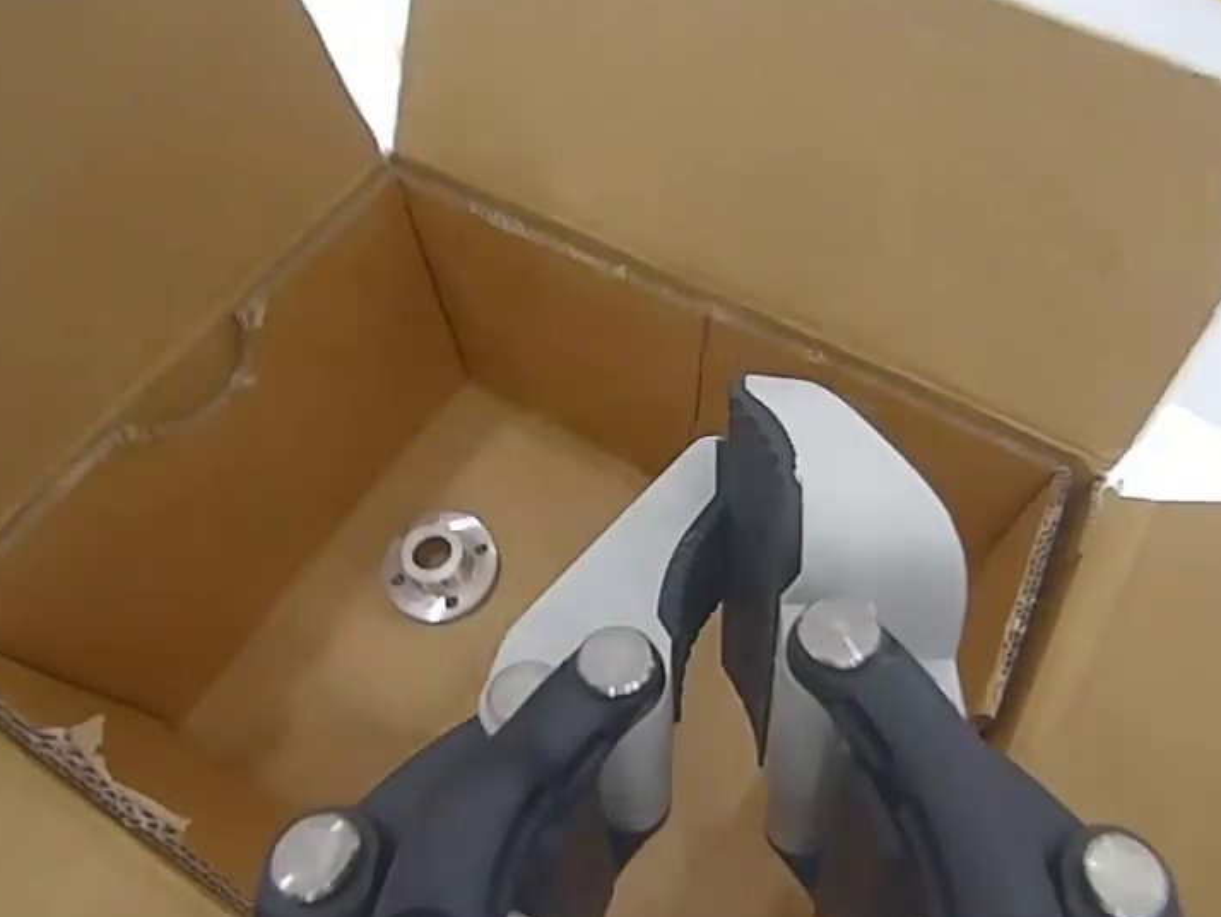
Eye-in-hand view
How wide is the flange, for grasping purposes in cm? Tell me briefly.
The real width of the flange is roughly 5.6 cm.
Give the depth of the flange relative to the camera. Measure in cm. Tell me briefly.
Looking through the camera, the flange is about 39.0 cm away.
